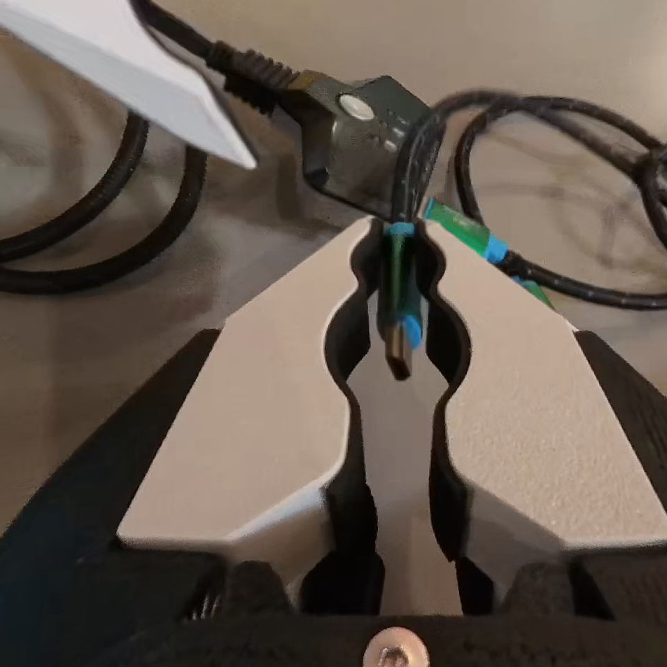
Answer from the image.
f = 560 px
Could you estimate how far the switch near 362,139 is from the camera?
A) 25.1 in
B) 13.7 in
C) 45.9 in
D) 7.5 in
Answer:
D) 7.5 in
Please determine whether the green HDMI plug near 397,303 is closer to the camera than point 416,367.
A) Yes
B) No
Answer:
A) Yes
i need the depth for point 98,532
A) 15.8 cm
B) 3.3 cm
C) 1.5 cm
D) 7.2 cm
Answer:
D) 7.2 cm
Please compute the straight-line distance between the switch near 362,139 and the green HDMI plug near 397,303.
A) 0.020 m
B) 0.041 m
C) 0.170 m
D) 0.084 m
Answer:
D) 0.084 m
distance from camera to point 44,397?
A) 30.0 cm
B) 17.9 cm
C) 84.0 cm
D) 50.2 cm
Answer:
B) 17.9 cm
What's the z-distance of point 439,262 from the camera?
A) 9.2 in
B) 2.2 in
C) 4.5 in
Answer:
C) 4.5 in
